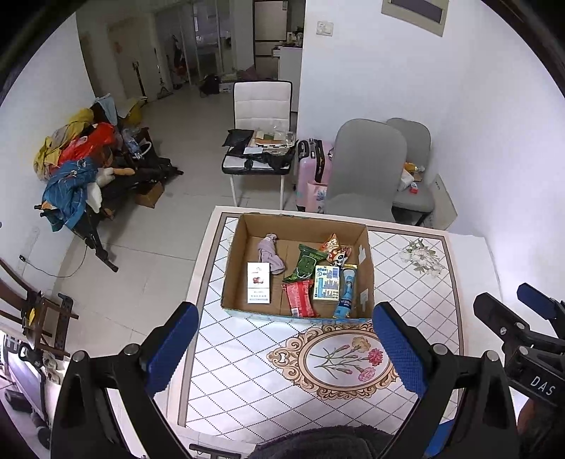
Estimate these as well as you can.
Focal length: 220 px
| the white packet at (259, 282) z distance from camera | 52.9 centimeters |
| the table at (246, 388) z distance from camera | 42.3 centimeters |
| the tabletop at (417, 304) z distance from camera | 53.4 centimeters |
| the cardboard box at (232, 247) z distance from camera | 50.0 centimeters |
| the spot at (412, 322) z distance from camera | 50.6 centimeters |
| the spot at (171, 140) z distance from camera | 218.8 centimeters |
